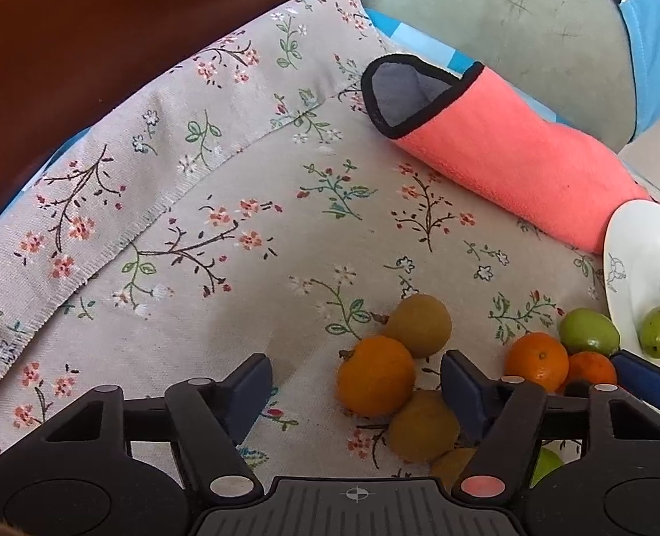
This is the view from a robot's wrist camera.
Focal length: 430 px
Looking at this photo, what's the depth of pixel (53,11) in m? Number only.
0.121
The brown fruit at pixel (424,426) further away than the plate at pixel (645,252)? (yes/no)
No.
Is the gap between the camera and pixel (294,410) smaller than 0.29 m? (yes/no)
Yes.
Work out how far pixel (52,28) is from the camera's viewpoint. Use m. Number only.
0.127
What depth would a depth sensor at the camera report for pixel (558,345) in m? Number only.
0.178
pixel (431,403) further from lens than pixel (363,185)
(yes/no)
No.
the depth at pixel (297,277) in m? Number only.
0.194
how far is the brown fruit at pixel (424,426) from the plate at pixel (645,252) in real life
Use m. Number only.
0.228
